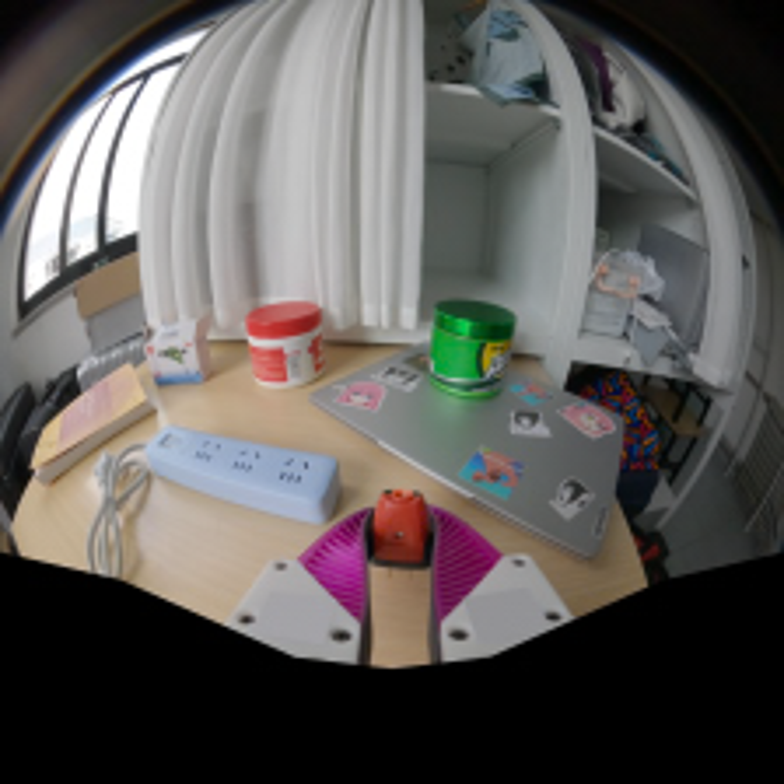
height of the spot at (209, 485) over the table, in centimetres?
1.8 cm.
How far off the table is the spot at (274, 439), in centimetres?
0.0 cm.
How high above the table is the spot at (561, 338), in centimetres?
3.8 cm.
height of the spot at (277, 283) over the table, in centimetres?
10.7 cm.
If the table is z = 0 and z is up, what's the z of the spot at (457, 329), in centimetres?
8.9 cm.
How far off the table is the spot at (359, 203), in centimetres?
21.7 cm.
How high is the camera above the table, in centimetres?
18.9 cm.
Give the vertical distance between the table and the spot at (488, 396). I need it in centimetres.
1.7 cm.
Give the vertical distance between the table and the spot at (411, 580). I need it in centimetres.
0.0 cm.
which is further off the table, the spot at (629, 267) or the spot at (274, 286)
The spot at (629, 267).
